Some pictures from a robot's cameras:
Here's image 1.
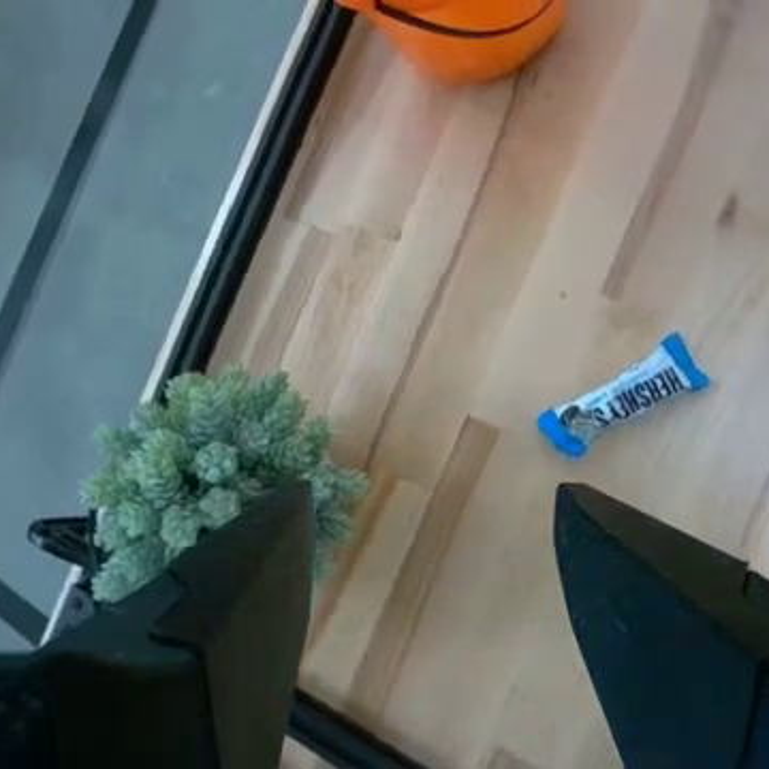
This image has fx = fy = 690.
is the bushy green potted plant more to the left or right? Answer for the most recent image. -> Left
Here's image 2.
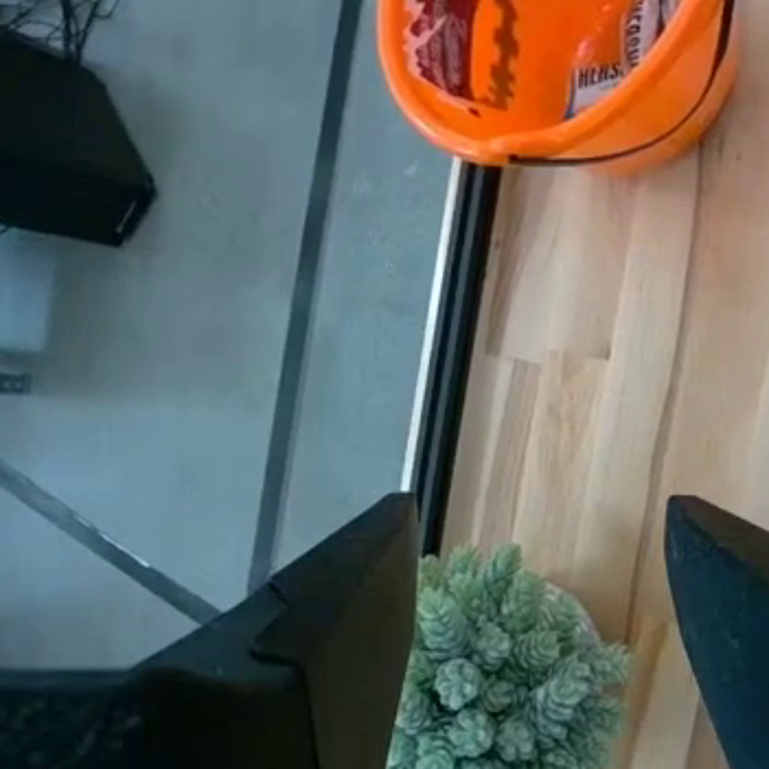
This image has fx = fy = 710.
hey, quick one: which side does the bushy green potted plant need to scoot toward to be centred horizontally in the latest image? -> Left
